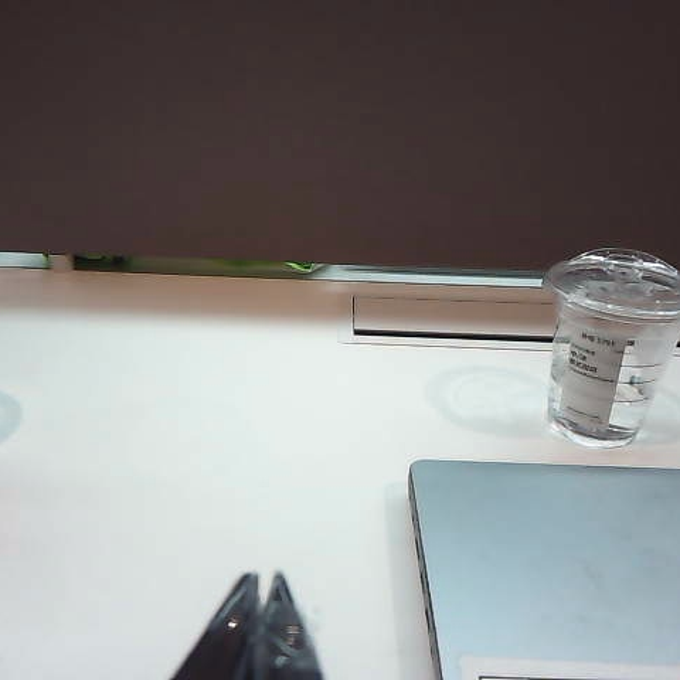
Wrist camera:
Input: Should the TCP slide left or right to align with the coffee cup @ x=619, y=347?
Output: Right.
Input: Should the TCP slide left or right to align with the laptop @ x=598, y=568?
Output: Right.
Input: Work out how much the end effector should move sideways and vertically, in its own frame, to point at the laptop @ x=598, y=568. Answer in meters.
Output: Right by 0.135 meters and down by 0.160 meters.
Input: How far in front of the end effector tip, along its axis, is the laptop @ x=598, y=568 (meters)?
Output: 0.149 meters.
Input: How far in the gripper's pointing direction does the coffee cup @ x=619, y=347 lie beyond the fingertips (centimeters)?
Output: 27.4 centimeters.
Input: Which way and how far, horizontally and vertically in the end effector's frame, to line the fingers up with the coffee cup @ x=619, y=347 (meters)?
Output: Right by 0.182 meters and down by 0.111 meters.
